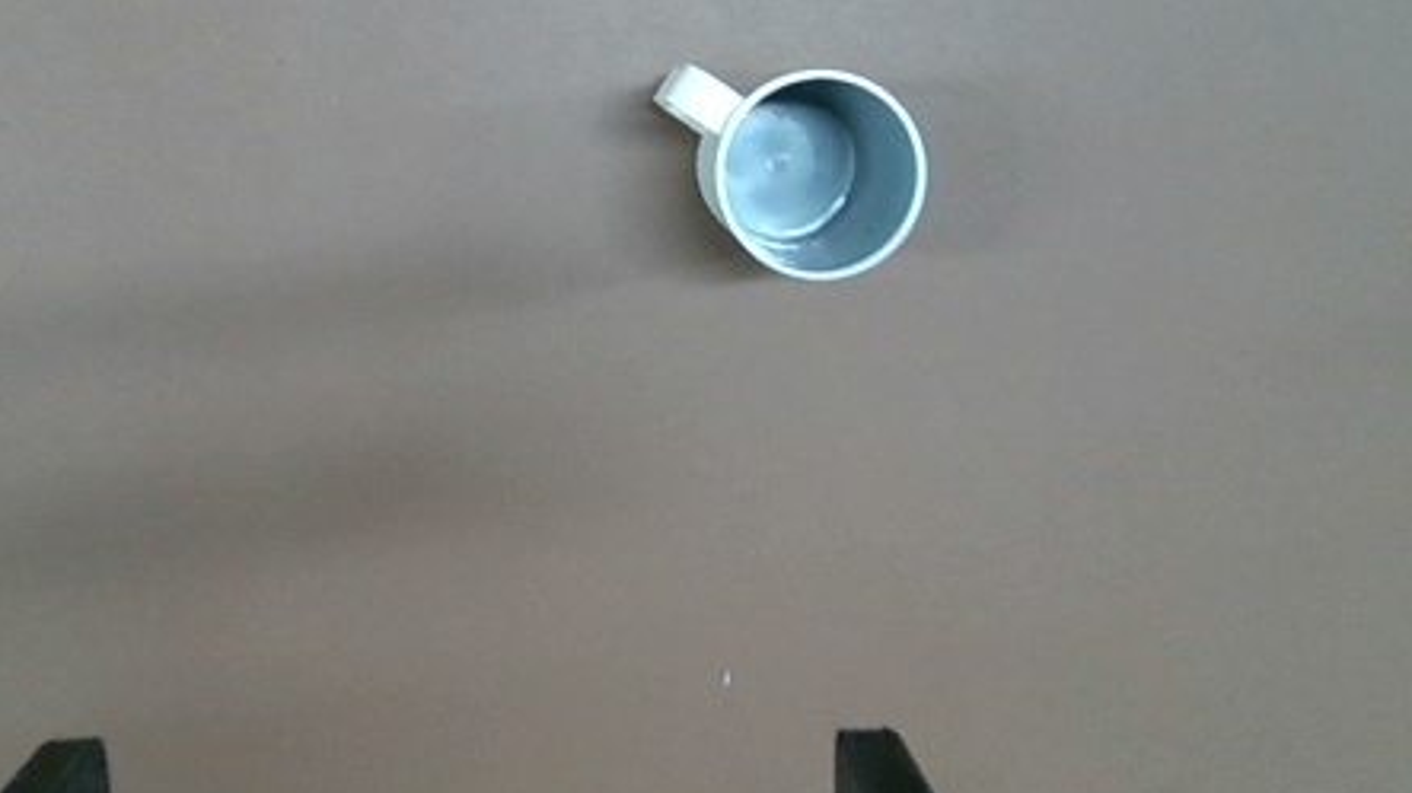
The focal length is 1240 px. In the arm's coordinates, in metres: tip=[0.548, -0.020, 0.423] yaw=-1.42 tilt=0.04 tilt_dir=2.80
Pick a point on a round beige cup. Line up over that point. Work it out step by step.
Round beige cup: pixel (817, 167)
Where the gripper would land: (544, 296)
Offset right in the picture ≈ 0.126 m
Offset up in the picture ≈ 0.060 m
Picture right, in the arm's axes = (cos(yaw), sin(yaw)) = (cos(-1.42), sin(-1.42)) = (0.150, -0.989)
Picture up, in the arm's axes = (-sin(yaw), cos(yaw)) = (0.989, 0.150)
Move = offset right × picture right + offset up × picture up = 0.126 × (0.150, -0.989) + 0.060 × (0.989, 0.150) = (0.078, -0.116) m
Target = tip + move = (0.548, -0.020) + (0.078, -0.116) = (0.626, -0.136) m
Length of the move = √(0.078² + (-0.116)²) = 0.140 m
Lined up before the move (within 0.02 m)? 0.140 ≥ 0.02, so no
